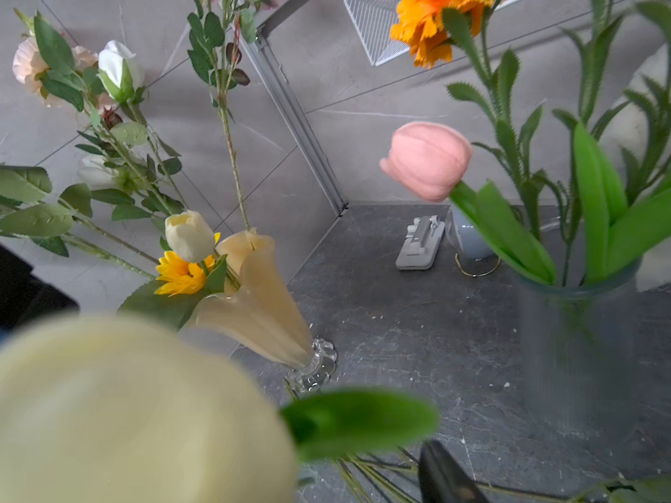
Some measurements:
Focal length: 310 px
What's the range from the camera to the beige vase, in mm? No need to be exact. 367
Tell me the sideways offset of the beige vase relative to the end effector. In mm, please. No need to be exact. left 95
